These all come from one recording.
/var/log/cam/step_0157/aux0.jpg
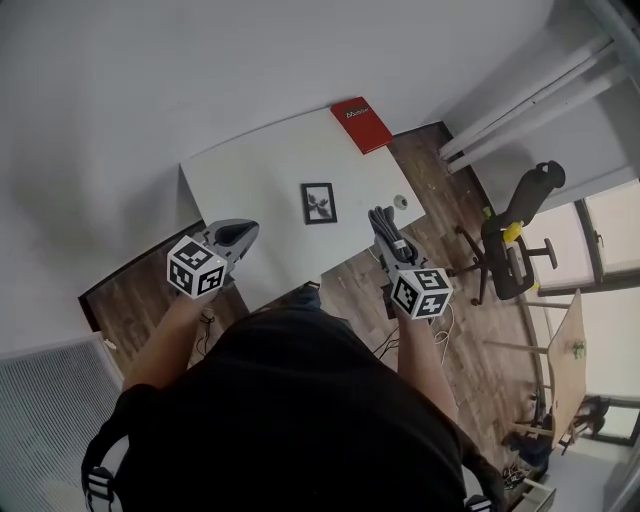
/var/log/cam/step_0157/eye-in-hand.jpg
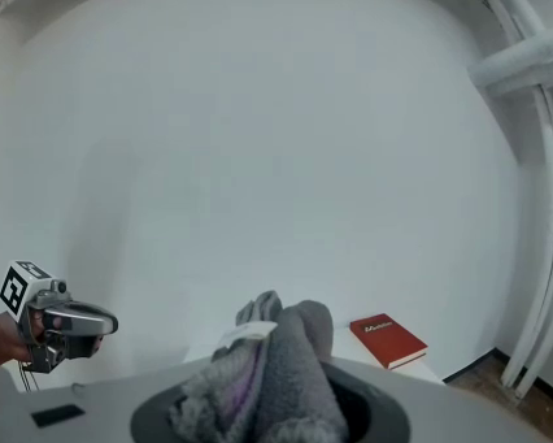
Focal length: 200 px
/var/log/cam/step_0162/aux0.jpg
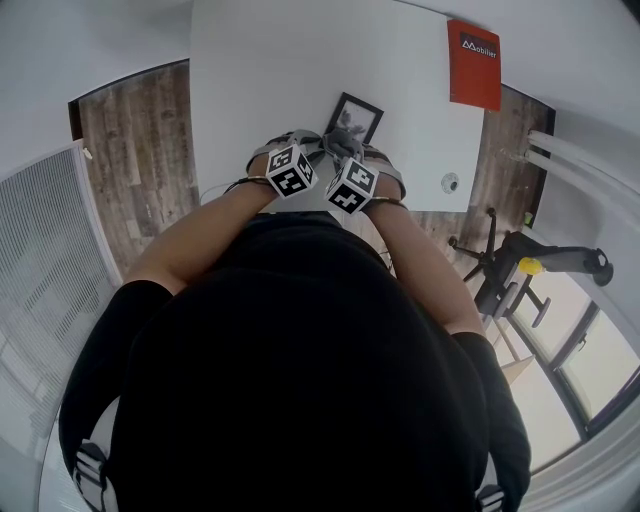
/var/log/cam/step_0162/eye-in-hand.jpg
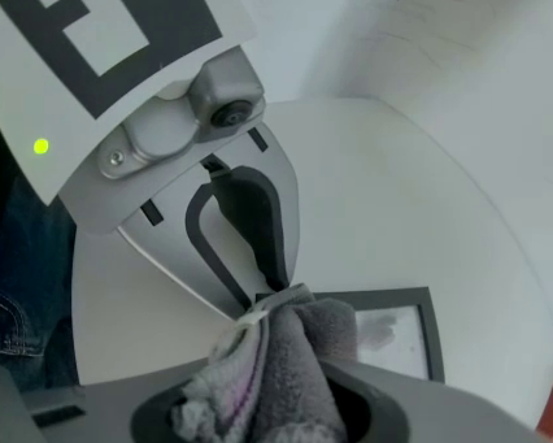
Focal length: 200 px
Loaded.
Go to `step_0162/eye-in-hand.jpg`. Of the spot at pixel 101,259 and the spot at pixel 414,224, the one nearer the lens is the spot at pixel 101,259.
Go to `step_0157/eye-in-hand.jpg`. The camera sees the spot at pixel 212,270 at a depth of sixty-four centimetres.
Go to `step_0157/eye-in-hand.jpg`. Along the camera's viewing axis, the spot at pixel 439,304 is seventy-seven centimetres out.
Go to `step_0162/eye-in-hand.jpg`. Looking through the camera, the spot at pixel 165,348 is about twelve centimetres away.
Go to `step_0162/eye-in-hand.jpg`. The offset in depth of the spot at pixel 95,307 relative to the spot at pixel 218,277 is three centimetres.
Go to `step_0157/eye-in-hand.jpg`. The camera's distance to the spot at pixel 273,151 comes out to sixty-five centimetres.
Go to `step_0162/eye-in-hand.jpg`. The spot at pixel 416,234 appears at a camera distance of twenty centimetres.
